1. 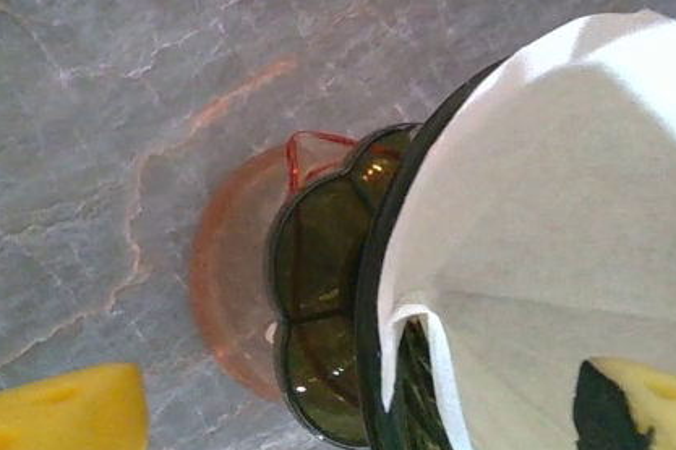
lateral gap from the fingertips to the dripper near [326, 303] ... Left 0.8 cm.
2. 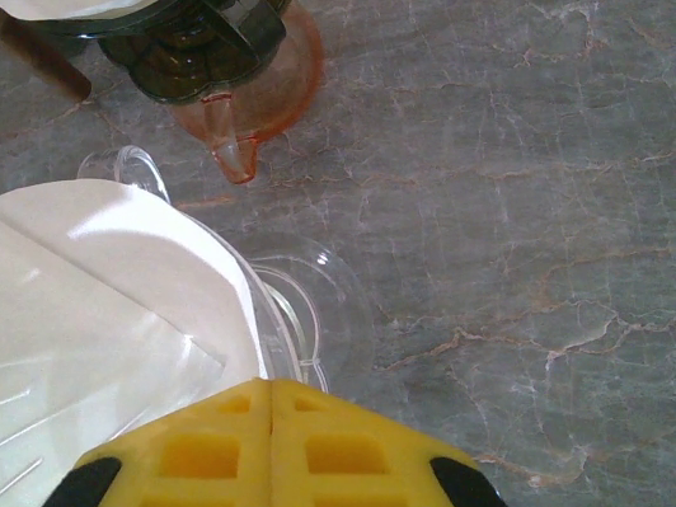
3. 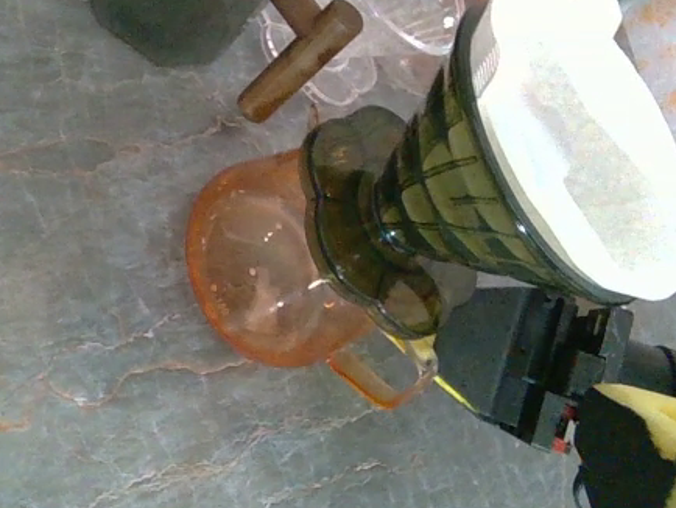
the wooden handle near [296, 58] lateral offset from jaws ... Right 0.7 cm.
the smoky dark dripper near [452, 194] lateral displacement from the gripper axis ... Right 5.0 cm.
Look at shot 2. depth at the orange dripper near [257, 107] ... 30.3 cm.
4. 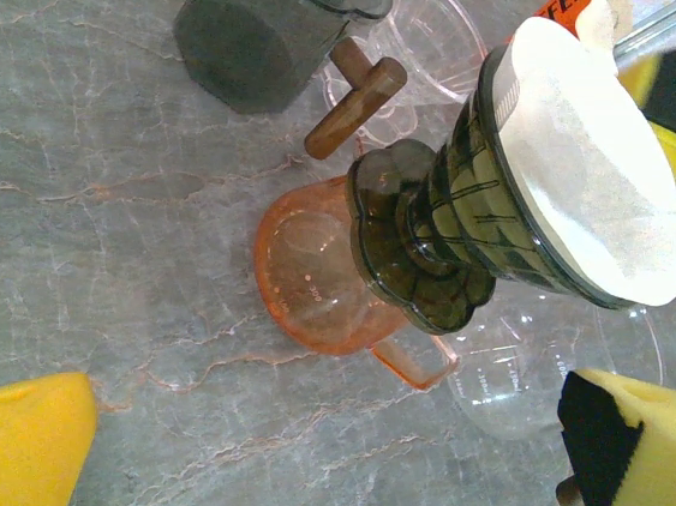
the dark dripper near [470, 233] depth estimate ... 16.9 cm.
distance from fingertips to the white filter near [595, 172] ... 11.0 cm.
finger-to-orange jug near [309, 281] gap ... 18.5 cm.
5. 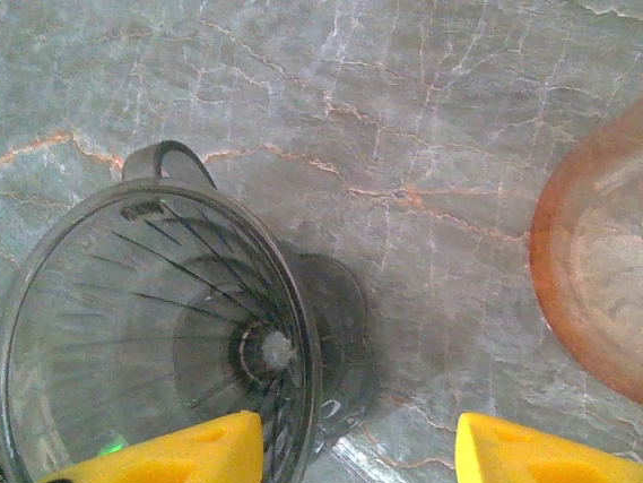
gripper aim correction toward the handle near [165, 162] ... Left 6.1 cm and up 4.2 cm.
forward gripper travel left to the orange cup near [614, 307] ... 6.5 cm.
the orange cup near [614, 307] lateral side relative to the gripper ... Right.
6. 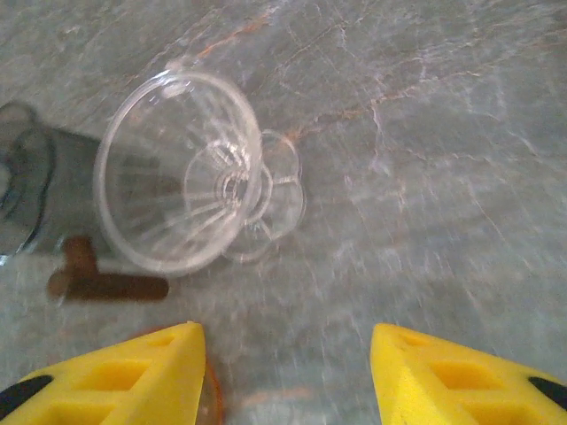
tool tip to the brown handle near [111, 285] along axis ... 9.8 cm.
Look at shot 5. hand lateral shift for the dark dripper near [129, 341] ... Left 8.2 cm.
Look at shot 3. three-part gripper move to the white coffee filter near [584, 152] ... Right 8.9 cm, up 0.5 cm and forward 9.9 cm.
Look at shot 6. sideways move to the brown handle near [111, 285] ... Left 10.7 cm.
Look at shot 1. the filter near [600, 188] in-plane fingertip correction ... Right 5.5 cm and up 0.2 cm.
